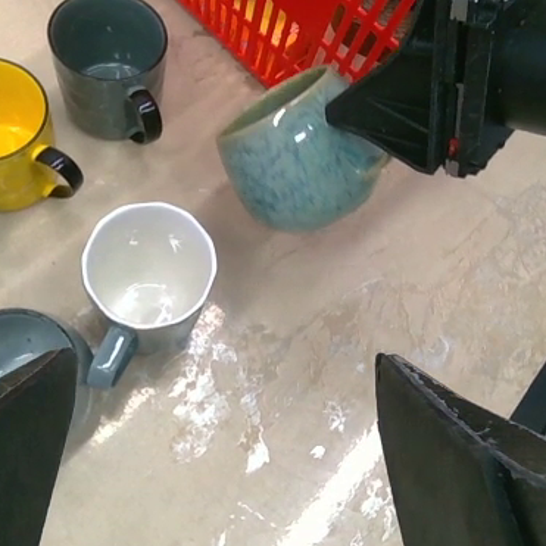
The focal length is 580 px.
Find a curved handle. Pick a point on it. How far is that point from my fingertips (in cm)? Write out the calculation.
Where the fingertips would meet: pixel (223, 364), depth: about 14.8 cm
Curved handle: pixel (117, 352), depth: about 34.1 cm
Ahead = object depth - fingertip depth = 34.1 - 14.8 = 19.3 cm
Right of the fingertips: about -7.4 cm
Down from the fingertips: about 2.5 cm
Total distance = sqrt(ahead^2 + right^2 + down^2) = sqrt(19.3^2 + (-7.4)^2 + 2.5^2) = 20.8 cm
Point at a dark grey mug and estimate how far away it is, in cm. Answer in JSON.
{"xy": [106, 33], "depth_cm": 47.7}
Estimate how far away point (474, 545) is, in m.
0.083
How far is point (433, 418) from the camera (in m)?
0.102
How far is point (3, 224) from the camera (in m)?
0.460
